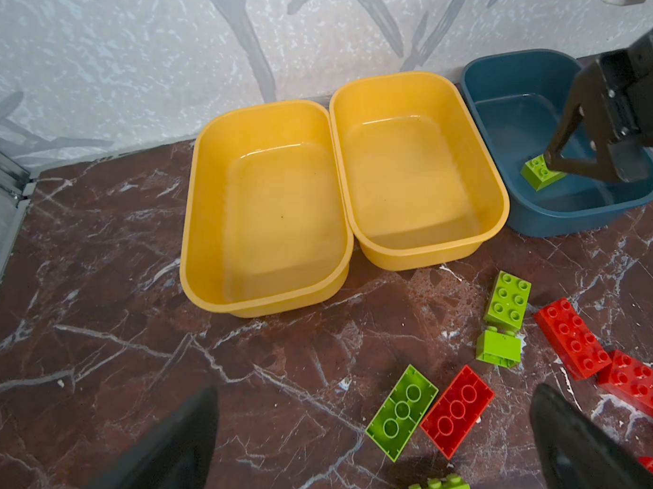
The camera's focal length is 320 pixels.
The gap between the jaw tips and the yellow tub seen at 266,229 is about 0.32 m.
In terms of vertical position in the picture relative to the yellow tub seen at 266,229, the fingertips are further down.
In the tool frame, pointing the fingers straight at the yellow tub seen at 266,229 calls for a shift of 0.12 m left and 0.09 m down.
